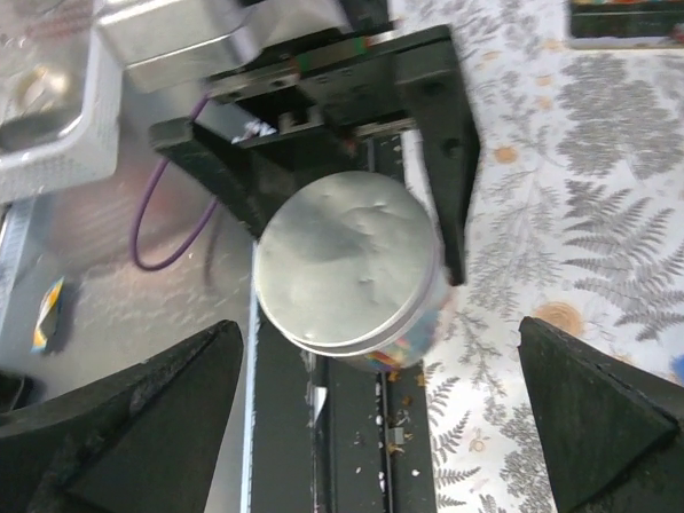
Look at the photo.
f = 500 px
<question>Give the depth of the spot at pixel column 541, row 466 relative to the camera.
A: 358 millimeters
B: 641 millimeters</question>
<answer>A: 358 millimeters</answer>
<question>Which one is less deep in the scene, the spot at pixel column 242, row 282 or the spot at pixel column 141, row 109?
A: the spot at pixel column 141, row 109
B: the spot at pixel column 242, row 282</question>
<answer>B: the spot at pixel column 242, row 282</answer>
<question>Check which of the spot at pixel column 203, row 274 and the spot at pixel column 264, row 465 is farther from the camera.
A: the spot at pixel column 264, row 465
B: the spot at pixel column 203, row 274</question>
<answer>B: the spot at pixel column 203, row 274</answer>
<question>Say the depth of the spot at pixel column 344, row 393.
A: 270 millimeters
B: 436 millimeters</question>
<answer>B: 436 millimeters</answer>
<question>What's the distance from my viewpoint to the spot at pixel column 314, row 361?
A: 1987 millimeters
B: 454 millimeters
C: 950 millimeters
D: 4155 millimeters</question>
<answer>B: 454 millimeters</answer>
